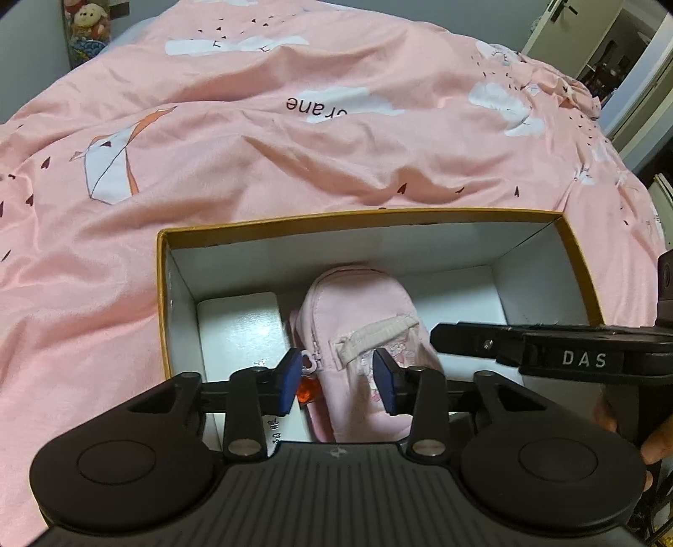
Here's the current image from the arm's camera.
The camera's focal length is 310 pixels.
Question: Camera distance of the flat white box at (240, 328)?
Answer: 20.4 centimetres

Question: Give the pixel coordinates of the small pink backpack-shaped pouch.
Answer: (362, 303)

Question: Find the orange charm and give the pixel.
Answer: (309, 389)

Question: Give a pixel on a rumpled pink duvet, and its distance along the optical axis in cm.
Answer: (253, 147), 26.8 centimetres

